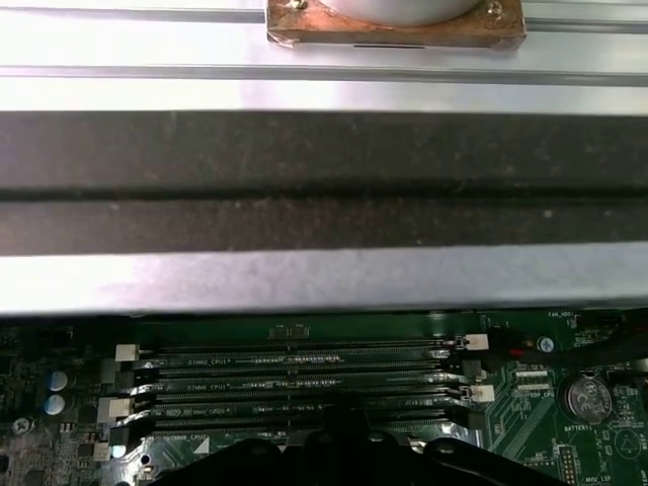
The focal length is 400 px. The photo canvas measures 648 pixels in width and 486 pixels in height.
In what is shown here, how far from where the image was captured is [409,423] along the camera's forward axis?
0.171 metres

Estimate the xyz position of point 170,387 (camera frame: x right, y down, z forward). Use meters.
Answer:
(-0.065, 0.059, 0.168)

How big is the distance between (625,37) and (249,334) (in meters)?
0.297

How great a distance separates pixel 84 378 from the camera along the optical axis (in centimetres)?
16.9

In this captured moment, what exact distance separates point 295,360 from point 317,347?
11 mm

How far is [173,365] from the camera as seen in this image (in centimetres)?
17.1

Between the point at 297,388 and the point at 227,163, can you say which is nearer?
the point at 227,163

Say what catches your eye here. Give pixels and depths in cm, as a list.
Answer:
- green circuit board [527, 406]: 17.8 cm

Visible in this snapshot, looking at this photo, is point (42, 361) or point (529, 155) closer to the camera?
point (529, 155)

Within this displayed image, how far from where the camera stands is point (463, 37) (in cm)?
23.8

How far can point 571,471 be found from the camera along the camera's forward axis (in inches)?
6.80

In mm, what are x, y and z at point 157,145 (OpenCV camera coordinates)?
(-15, -9, 36)

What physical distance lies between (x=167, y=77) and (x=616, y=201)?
0.242 meters

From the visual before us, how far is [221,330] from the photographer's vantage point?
0.177 meters

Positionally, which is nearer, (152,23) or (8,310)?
(8,310)

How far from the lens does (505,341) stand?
0.166 m

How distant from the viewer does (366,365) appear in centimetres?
17.7

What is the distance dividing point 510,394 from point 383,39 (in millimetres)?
205
